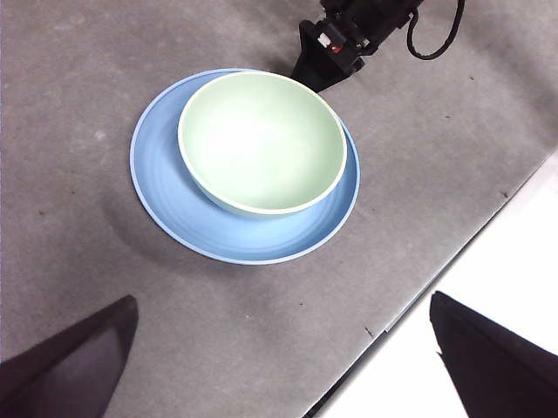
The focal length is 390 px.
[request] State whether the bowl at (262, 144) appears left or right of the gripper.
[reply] left
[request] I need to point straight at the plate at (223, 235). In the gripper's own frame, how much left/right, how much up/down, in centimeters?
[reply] left 5.3 cm, down 6.6 cm
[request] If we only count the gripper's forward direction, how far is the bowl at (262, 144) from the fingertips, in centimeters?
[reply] about 27.3 cm
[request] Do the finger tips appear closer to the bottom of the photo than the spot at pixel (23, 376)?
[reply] no
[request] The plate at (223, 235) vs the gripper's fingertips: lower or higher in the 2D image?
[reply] higher
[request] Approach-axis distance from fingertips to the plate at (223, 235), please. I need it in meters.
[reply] about 0.199 m
